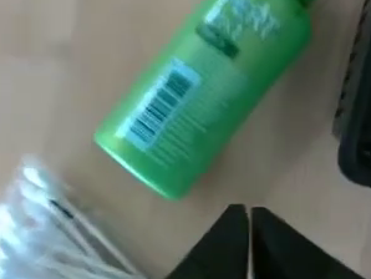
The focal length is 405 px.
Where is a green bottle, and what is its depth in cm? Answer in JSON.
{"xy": [209, 71], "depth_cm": 13.1}
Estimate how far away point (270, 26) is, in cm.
13.2
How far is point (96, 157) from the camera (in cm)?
15.6
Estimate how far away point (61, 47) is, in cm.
15.3
